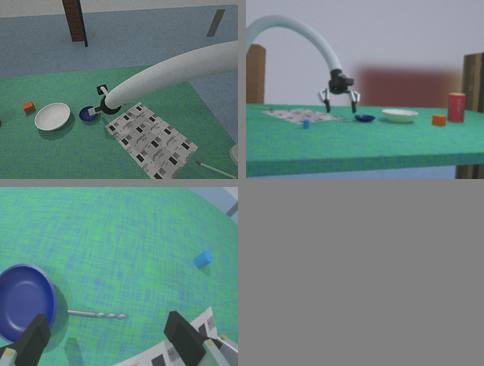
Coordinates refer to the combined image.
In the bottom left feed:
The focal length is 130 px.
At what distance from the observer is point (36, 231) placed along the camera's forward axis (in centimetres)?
13.9

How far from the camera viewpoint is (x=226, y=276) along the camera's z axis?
19.1 cm

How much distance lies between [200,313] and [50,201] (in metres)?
0.278

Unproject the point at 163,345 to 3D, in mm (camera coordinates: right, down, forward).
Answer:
(54, 77, 129)

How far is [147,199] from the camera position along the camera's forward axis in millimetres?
201

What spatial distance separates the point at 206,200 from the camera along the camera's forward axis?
27.6cm

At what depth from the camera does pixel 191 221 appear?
0.212m

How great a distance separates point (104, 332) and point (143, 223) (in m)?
0.153

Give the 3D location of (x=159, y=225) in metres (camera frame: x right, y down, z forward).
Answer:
(0.065, -0.078, 0.184)

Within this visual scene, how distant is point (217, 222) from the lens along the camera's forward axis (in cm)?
24.7

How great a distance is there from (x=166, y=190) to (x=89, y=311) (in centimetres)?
28.7

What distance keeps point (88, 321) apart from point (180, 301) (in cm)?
11.4

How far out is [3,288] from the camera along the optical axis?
0.100m

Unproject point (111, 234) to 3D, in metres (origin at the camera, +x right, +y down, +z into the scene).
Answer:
(-0.009, -0.053, 0.158)

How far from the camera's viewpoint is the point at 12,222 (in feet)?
0.445

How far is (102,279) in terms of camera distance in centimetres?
13.8
